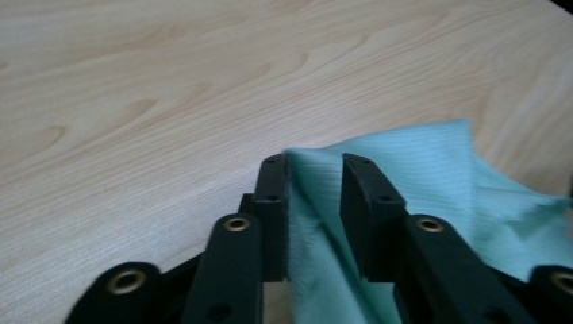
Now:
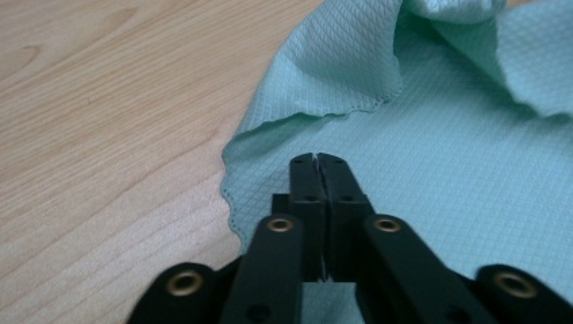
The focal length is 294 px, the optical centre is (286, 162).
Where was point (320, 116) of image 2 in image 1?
moved
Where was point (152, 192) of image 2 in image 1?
hidden
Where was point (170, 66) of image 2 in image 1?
[182, 162]
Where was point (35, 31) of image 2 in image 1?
[62, 112]
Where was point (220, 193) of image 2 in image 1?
hidden
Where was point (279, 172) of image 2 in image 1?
hidden
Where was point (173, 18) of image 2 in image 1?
[188, 113]
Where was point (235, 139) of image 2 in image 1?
moved
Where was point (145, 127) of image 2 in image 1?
[154, 220]
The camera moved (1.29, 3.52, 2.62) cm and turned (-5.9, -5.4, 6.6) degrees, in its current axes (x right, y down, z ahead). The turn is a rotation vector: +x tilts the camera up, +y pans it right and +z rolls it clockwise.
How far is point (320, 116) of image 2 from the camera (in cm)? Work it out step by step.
In image 1: it moved, so can't triangulate
Depth by eye ≈ 13.0 cm
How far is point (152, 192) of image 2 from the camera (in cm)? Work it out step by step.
In image 1: hidden, so can't triangulate
Depth by eye ≈ 11.4 cm
